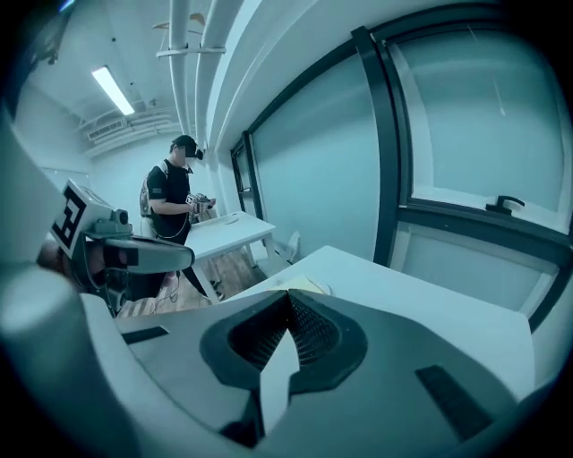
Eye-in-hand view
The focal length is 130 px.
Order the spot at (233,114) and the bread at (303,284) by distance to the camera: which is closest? The bread at (303,284) is in front.
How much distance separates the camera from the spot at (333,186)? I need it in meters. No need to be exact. Somewhere near 0.82 meters.
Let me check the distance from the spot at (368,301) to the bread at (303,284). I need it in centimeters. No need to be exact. Roughly 19 centimeters in a straight line.
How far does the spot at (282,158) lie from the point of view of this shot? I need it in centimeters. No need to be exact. It's roughly 119 centimeters from the lens.
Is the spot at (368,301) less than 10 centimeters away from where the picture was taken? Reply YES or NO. NO
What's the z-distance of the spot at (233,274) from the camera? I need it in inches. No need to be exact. Roughly 66 inches.
